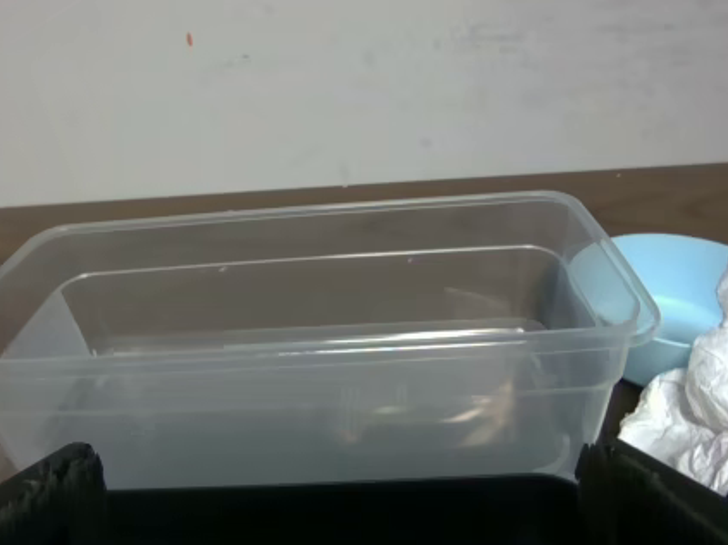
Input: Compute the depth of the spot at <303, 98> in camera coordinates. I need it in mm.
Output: Estimated at 580 mm.
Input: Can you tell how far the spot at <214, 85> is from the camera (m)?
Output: 0.57 m, roughly.
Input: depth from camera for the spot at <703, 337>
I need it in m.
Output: Roughly 0.28 m from the viewpoint.
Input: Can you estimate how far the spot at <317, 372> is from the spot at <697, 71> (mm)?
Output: Roughly 528 mm.
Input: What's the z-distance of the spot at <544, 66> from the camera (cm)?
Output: Approximately 56 cm.
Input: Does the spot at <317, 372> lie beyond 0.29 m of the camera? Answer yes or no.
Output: No.
